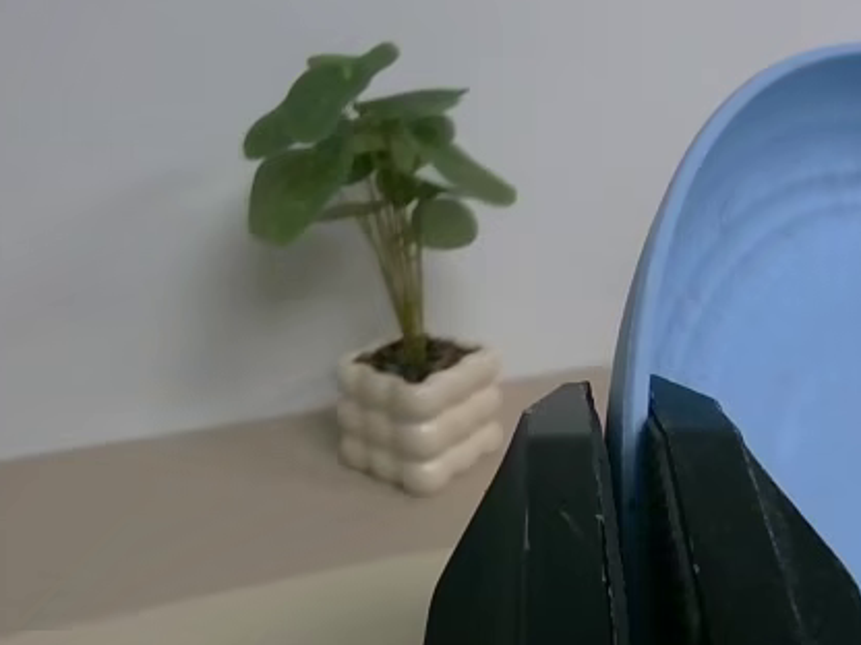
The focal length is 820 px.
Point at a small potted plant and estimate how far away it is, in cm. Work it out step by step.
Location: (377, 166)
Opposite edges: (320, 57), (481, 455)
Size in pixels = sqrt((481 - 320)^2 + (455 - 57)^2) = 429 px
True size ≈ 27.4 cm
Distance = focal length * true size / size in pixels = 820 * 27.4 / 429 = 52.4 cm
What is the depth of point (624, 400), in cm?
8.6
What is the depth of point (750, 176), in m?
0.140
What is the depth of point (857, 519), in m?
0.129
